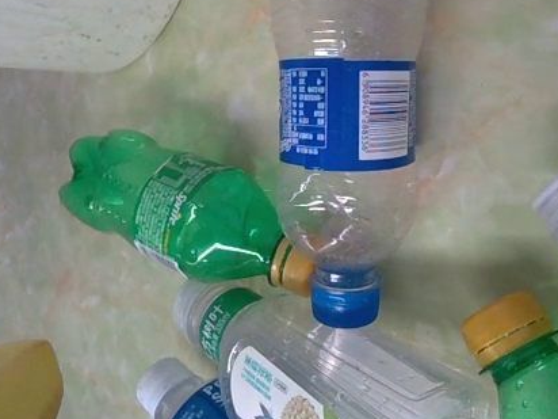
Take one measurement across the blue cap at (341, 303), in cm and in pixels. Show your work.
True size ≈ 2.9 cm
Opposite edges: (311, 300), (379, 307)
Apparent size = √((379 − 311)² + (307 − 300)²) = 68 px
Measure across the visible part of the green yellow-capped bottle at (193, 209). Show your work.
True size ≈ 5.6 cm
Opposite edges: (172, 267), (211, 161)
Apparent size = √((211 − 172)² + (267 − 161)²) = 113 px
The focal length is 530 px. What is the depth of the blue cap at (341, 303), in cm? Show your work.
Distance from the camera = focal length × true size ÷ apparent size = 530 × 2.9 ÷ 68 = 22.6 cm
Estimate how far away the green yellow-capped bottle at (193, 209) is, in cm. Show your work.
Distance from the camera = focal length × true size ÷ apparent size = 530 × 5.6 ÷ 113 = 26.3 cm
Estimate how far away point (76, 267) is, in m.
0.43
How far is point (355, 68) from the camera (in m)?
0.19
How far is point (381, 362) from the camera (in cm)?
20.3
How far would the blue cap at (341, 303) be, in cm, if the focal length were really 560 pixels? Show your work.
Distance from the camera = focal length × true size ÷ apparent size = 560 × 2.9 ÷ 68 = 23.9 cm
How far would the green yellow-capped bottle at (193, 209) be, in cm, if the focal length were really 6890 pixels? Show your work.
Distance from the camera = focal length × true size ÷ apparent size = 6890 × 5.6 ÷ 113 = 341.5 cm
